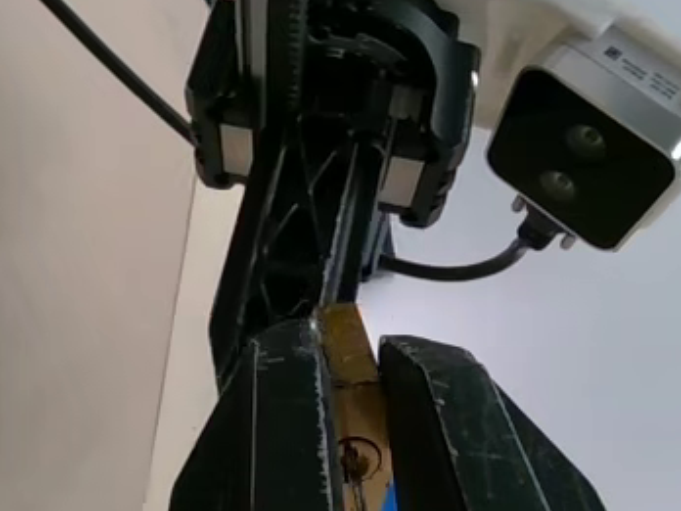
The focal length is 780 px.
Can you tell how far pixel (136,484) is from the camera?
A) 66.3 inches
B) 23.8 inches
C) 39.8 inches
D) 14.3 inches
D)
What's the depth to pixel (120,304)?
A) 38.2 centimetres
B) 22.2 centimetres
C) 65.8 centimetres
A)
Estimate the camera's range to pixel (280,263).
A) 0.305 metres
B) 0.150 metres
B)
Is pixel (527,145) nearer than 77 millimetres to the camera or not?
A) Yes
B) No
B)
